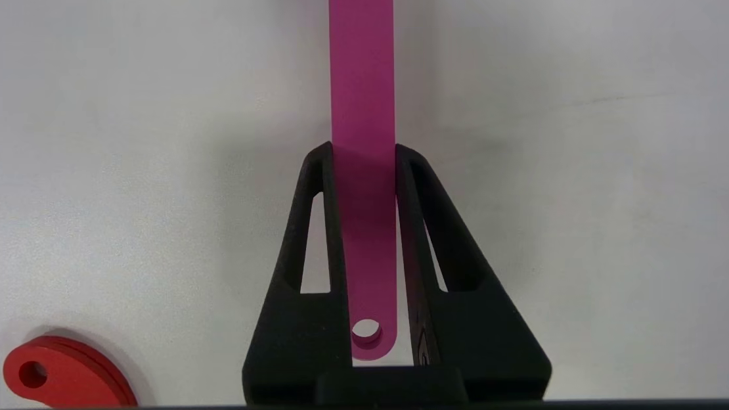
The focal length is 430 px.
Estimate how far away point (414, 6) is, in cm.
14.1
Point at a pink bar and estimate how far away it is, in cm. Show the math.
Pixel: (362, 75)
Endpoints: (333, 152), (395, 151)
Size in the image = sqrt((395 - 333)**2 + (152 - 151)**2) = 62 px
Real size ~ 1.7 cm
Distance = focal length * real size / size in the image = 430 * 1.7 / 62 = 11.8 cm
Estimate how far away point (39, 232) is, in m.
0.146
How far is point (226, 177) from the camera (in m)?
0.144
